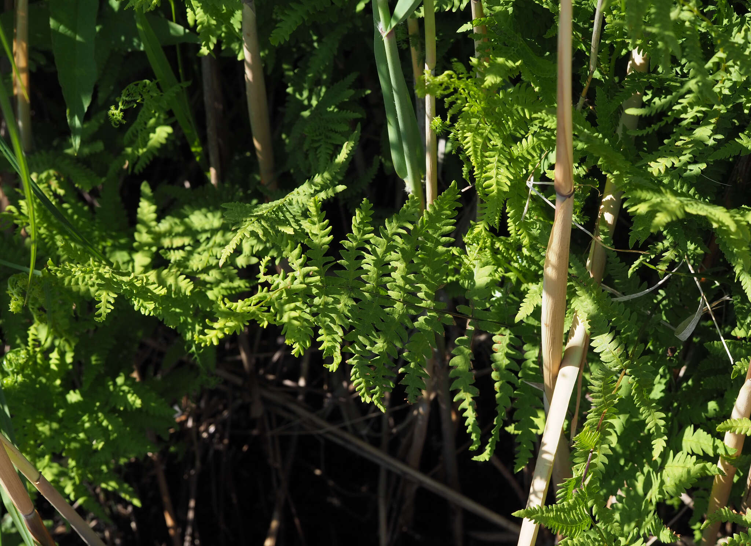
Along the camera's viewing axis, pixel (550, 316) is 50.6 centimetres out.
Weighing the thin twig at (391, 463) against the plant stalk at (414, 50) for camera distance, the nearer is the plant stalk.
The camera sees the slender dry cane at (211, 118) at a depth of 69.4 centimetres.
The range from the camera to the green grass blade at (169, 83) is 62.3 centimetres.
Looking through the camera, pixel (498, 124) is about 50.3 centimetres away.
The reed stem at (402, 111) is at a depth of 53.5 centimetres.
